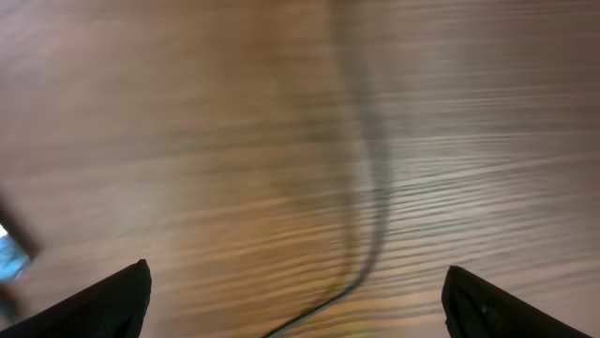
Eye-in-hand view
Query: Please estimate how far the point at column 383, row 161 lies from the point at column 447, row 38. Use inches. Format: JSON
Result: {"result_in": 2.8}
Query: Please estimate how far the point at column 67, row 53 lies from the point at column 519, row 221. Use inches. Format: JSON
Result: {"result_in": 11.2}
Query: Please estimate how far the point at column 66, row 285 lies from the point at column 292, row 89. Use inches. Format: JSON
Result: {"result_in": 6.9}
